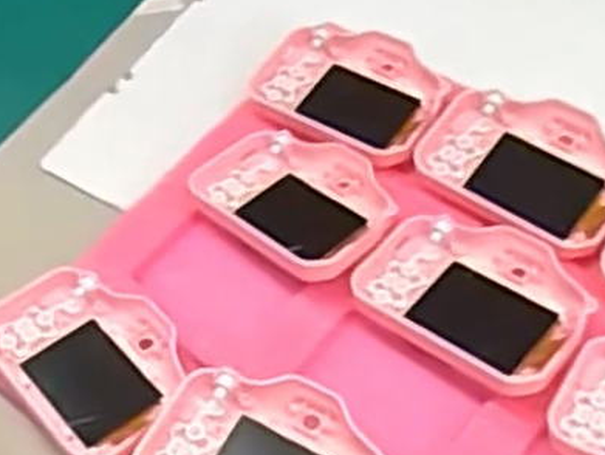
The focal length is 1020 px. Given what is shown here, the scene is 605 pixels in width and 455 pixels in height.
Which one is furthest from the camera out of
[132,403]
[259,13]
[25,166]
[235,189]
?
[259,13]

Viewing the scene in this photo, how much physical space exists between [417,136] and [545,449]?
143 mm

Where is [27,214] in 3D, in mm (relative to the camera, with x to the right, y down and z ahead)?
(-129, -6, 478)

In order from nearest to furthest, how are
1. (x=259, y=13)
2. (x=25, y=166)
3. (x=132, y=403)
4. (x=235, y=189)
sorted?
1. (x=132, y=403)
2. (x=235, y=189)
3. (x=25, y=166)
4. (x=259, y=13)

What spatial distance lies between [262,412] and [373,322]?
0.187ft

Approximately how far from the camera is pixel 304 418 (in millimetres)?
373

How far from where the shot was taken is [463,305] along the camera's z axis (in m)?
0.392

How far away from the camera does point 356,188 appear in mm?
434

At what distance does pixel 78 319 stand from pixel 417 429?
5.60 inches

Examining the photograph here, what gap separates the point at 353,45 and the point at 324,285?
12.8 centimetres

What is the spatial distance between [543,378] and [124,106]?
0.259 m

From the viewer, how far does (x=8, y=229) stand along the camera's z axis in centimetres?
47.3

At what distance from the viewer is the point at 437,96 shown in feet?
1.454

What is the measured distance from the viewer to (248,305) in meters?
0.416

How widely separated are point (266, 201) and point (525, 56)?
177 millimetres

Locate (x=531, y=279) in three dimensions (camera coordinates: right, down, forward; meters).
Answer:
(0.089, 0.020, 0.398)

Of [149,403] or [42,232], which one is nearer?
[149,403]

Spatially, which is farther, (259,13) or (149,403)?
(259,13)

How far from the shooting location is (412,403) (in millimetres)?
380

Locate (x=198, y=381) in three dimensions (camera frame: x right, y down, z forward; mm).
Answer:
(-38, 56, 374)

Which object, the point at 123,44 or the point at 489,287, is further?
the point at 123,44

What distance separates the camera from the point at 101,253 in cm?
43.0

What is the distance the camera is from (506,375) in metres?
0.360
